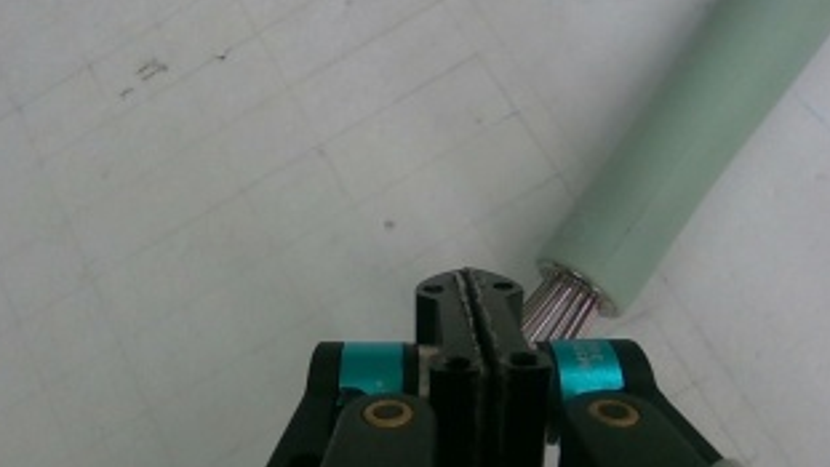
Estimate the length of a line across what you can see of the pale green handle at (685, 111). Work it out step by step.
Real size ≈ 2.3 cm
Opposite edges: (657, 91), (737, 149)
Size in the image = sqrt((737 - 657)^2 + (149 - 91)^2) = 99 px
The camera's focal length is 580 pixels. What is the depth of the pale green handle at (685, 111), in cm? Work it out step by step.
Depth = focal length * real size / size in the image = 580 * 2.3 / 99 = 13.5 cm
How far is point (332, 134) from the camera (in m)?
0.15
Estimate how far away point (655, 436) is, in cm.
6.7
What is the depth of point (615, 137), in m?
0.14
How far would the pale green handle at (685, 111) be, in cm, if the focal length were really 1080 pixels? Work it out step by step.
Depth = focal length * real size / size in the image = 1080 * 2.3 / 99 = 25.1 cm
